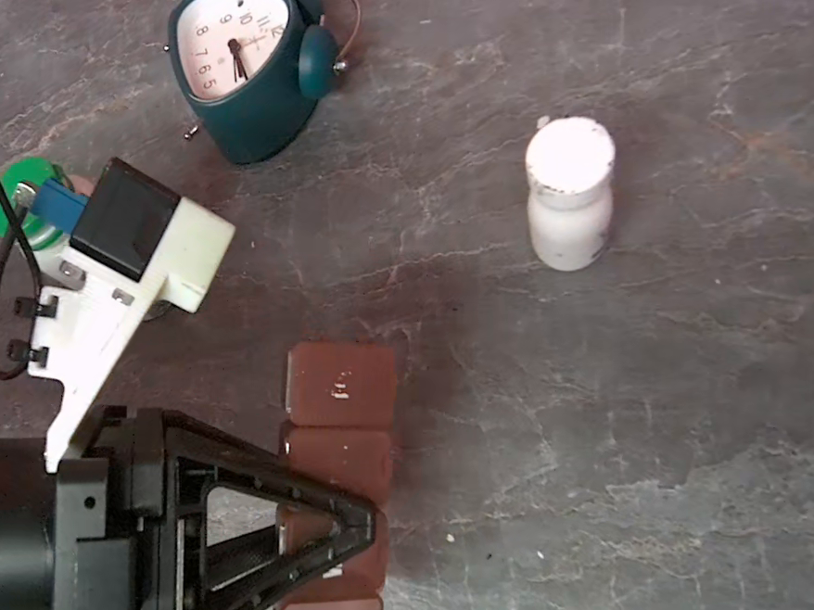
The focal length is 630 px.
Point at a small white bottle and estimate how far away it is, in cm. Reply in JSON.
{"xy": [574, 146], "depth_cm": 23.8}
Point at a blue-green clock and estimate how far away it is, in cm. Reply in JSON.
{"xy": [252, 45], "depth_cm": 35.0}
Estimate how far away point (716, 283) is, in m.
0.274
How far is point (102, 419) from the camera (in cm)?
21.1
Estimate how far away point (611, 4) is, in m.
0.331
